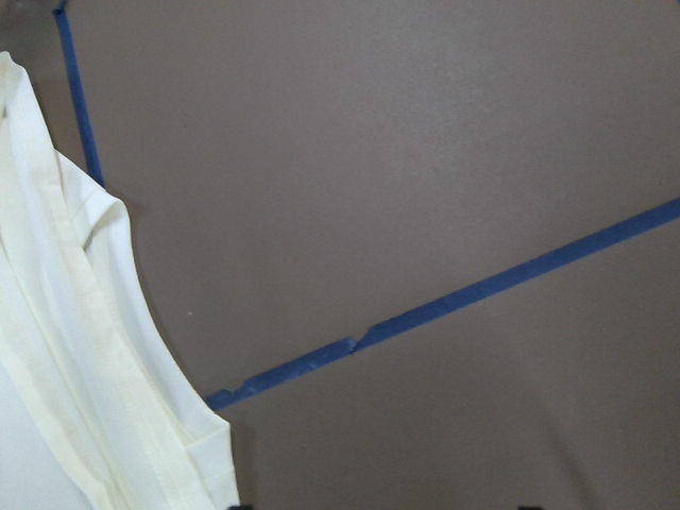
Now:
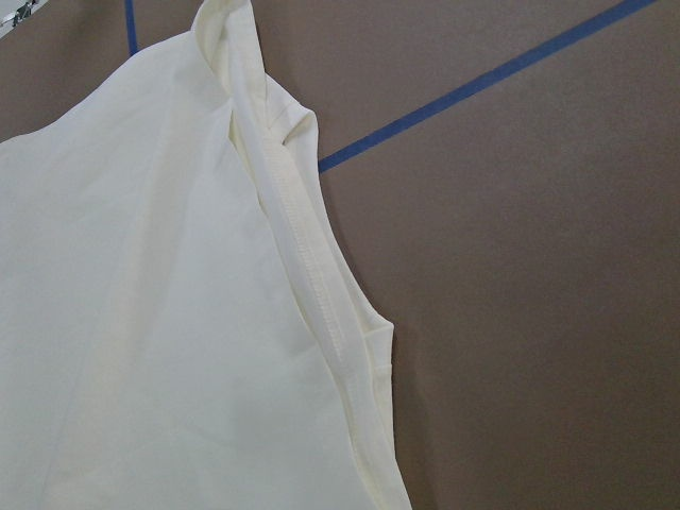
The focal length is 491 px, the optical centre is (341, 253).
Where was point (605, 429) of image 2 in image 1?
out of view
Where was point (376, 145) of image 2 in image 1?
[456, 311]
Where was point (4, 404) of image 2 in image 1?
out of view
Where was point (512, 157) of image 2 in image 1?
[633, 351]
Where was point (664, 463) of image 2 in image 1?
out of view
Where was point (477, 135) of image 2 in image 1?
[586, 316]
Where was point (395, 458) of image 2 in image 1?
out of view
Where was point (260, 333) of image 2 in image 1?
out of view
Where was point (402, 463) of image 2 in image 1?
out of view
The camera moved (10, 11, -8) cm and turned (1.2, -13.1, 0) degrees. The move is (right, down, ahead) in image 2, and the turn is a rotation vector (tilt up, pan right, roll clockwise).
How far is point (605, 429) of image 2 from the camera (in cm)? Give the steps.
In image 1: out of view, so can't triangulate
Depth: about 22.7 cm
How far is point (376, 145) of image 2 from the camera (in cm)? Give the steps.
In image 1: (456, 311)
Lens distortion: small
Corrected for the turn = (456, 311) rotated by (-1.2, 13.1, 0) degrees = (584, 327)
Disparity in x = 584 - 376 = 208 px
Pixels from centre = 584 - 341 = 243 px
Depth = (focal length * move right - pixels from centre * move ahead) / disparity = (491 * 10 - 243 * (-8)) / 208 = (4910 - (-1944)) / 208 = 6854 / 208 = 33.0 cm
